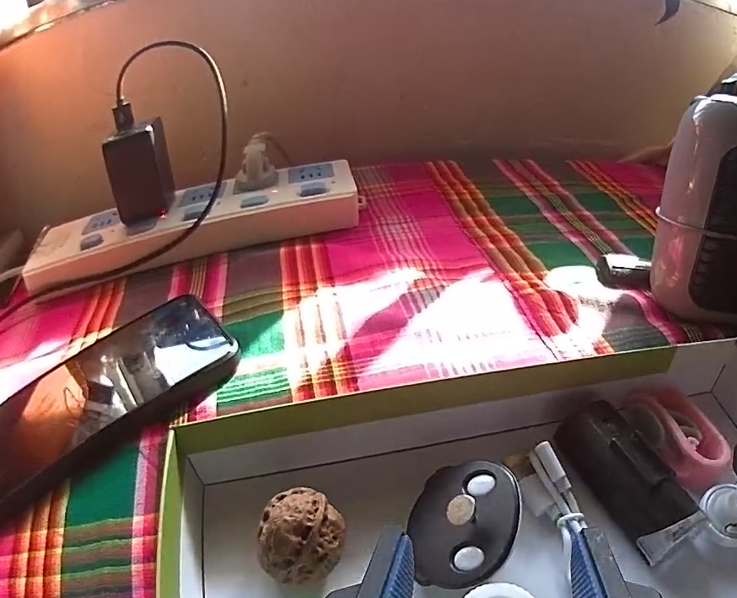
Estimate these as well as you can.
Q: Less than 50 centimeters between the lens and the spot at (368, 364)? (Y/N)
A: Y
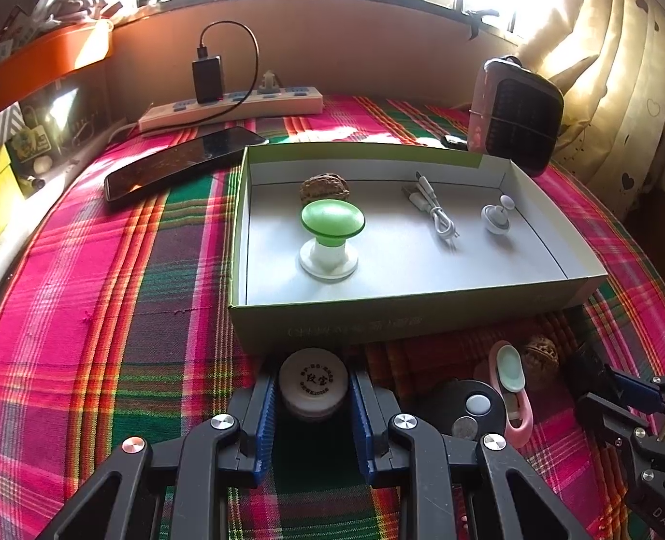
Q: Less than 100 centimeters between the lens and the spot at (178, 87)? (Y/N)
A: Y
